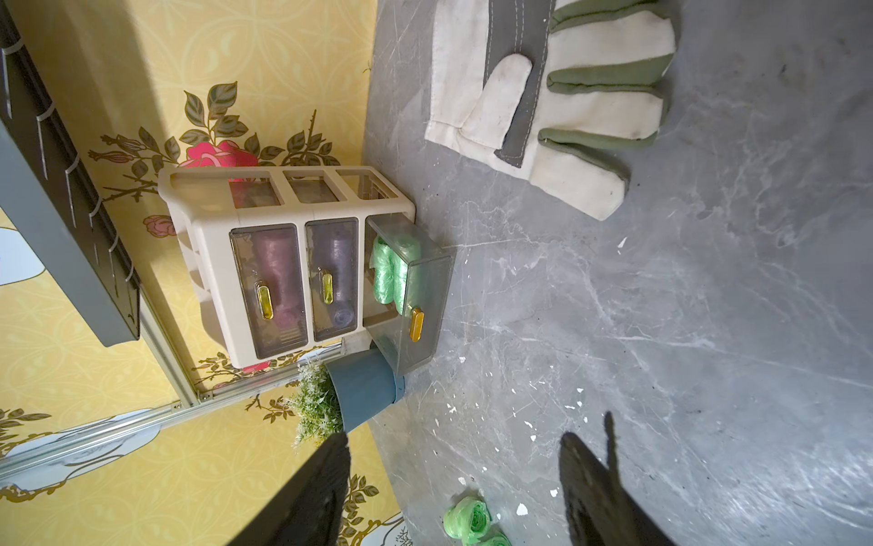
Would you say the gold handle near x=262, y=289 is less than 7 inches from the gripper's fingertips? no
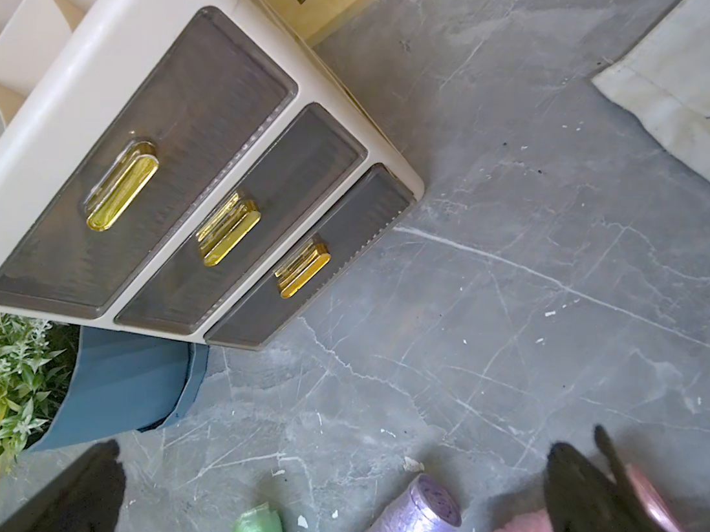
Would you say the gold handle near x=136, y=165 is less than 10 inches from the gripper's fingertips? yes
